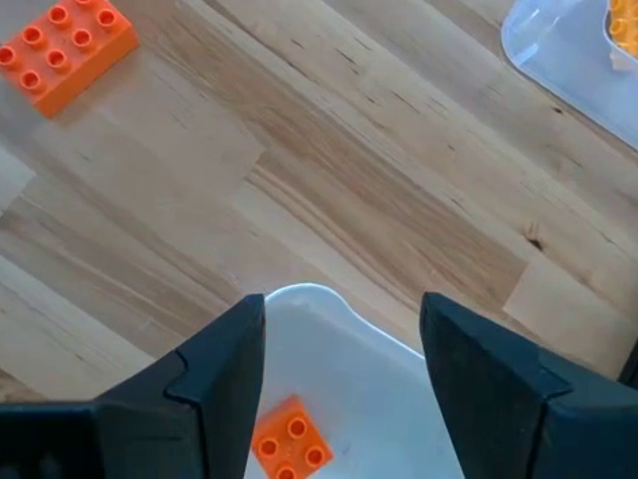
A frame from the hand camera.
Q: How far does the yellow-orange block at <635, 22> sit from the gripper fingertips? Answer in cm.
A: 29.2 centimeters.
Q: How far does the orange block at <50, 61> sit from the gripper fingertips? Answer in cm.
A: 20.0 centimeters.
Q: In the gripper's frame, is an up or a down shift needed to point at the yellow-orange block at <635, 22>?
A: Up.
